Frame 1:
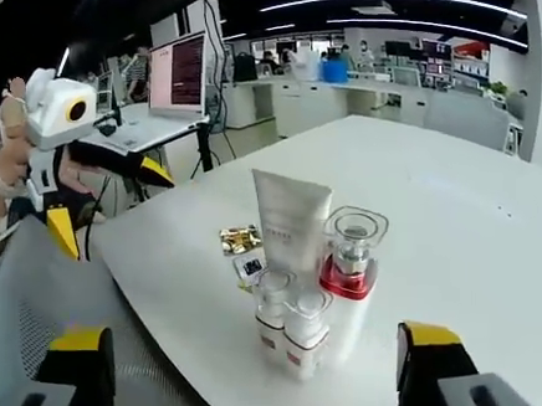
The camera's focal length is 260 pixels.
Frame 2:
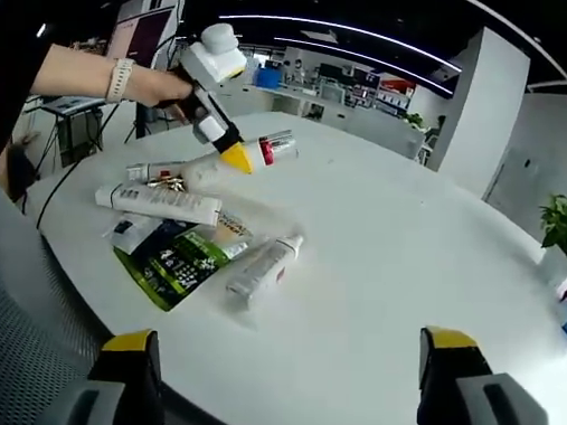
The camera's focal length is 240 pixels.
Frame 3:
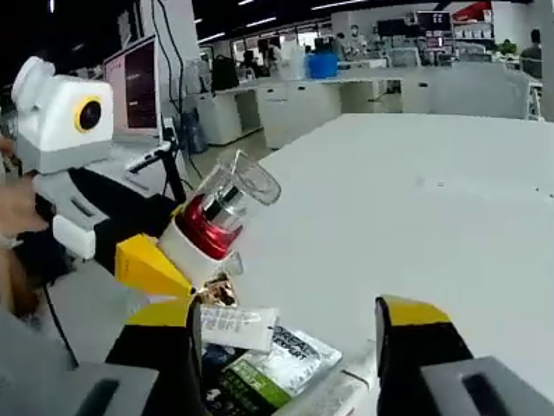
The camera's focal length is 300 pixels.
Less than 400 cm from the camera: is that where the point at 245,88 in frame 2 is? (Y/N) Y
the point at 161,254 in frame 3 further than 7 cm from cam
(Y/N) Y
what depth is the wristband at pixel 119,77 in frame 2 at About 18.3 cm.
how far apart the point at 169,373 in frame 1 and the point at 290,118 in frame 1 roughly 308.3 cm
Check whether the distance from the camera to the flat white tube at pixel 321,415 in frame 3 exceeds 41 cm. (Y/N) N
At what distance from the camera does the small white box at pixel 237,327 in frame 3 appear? Looks like 29.2 cm.
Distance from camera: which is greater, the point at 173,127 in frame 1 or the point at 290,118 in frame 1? It would be the point at 290,118 in frame 1.
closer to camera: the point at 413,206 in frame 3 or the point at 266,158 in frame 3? the point at 413,206 in frame 3
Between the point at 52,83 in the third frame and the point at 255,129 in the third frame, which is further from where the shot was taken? That would be the point at 255,129 in the third frame.
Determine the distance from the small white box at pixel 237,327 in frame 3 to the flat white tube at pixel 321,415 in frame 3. They're about 13.7 cm apart.
